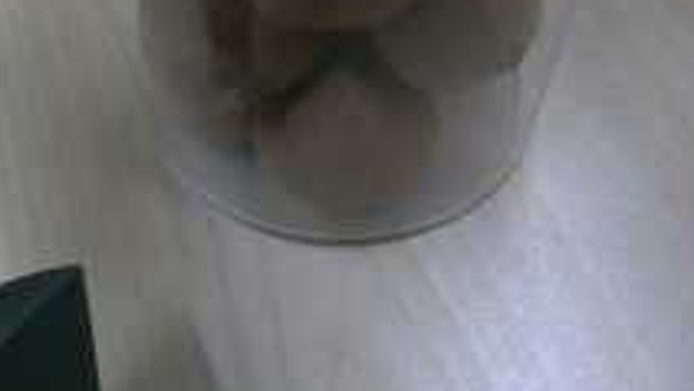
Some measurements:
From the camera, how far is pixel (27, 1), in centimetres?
16.3 centimetres
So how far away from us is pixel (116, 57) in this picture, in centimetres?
15.0 centimetres
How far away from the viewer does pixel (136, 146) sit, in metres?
0.141 metres
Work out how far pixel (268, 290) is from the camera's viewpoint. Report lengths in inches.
4.8 inches
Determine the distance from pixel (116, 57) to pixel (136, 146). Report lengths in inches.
0.8 inches
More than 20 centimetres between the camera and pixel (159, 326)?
no
